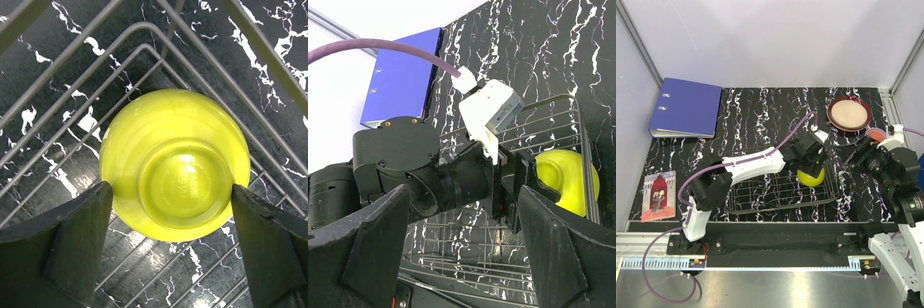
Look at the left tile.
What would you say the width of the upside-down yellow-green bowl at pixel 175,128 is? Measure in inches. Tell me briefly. About 3.3 in.
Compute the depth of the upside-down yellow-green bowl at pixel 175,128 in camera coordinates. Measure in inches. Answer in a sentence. It's roughly 5.2 in from the lens.
